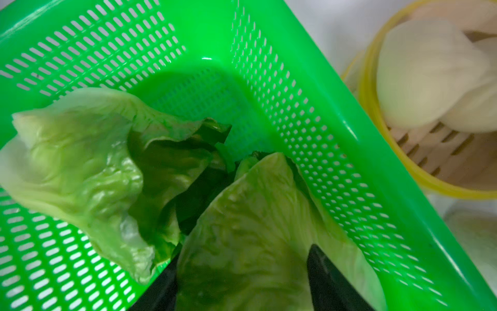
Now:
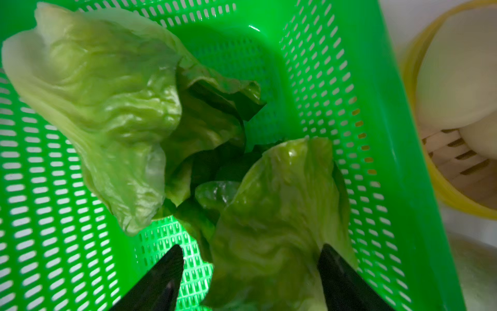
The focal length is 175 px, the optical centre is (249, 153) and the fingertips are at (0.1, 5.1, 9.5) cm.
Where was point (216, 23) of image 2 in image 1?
[173, 66]
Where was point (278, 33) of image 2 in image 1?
[228, 55]
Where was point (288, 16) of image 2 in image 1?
[230, 40]
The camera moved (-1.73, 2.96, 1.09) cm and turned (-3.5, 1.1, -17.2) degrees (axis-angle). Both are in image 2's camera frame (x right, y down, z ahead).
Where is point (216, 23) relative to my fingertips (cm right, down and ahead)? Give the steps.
In image 1: (173, 66)
Lens distortion: small, but non-square pixels can throw off triangulation
Estimated depth ≈ 18.2 cm
Right of the camera ≈ -3.4 cm
Down from the camera ≈ -12.7 cm
From the fingertips = (right, down, depth) − fingertips = (-3.4, -12.7, 18.2) − (0.1, 5.1, 9.5) = (-3.5, -17.8, 8.7) cm
Between the fingers? no
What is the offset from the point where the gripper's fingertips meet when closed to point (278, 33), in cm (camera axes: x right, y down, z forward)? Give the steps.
In image 1: (228, 55)
Lens distortion: small, but non-square pixels can throw off triangulation
Estimated depth ≈ 17.4 cm
Right of the camera ≈ 2.9 cm
Down from the camera ≈ -11.2 cm
From the fingertips = (right, down, depth) − fingertips = (2.9, -11.2, 17.4) − (0.1, 5.1, 9.5) = (2.8, -16.3, 7.9) cm
Between the fingers? no
